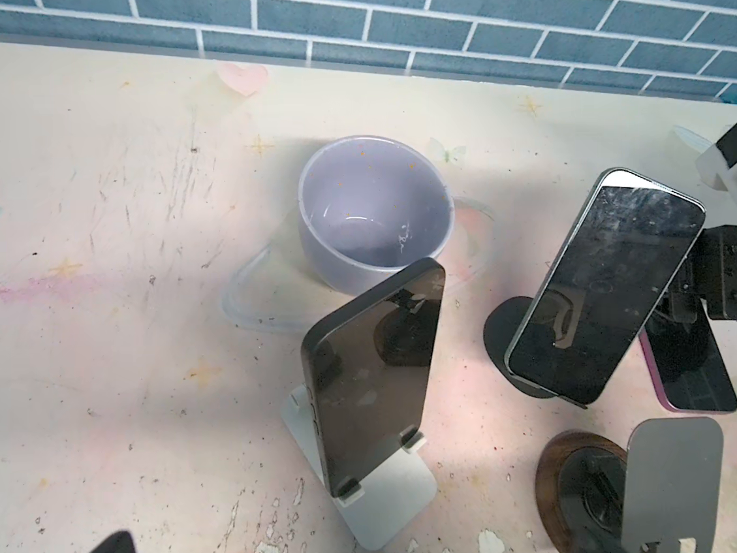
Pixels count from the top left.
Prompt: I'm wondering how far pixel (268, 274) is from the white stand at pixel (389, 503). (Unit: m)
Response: 0.190 m

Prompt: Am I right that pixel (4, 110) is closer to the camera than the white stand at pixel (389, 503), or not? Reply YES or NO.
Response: NO

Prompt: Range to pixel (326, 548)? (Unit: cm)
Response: 27.9 cm

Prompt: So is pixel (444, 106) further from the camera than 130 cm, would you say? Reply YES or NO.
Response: NO

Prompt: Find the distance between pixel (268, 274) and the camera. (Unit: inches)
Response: 14.5 in

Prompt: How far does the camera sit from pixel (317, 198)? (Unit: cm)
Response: 35.3 cm

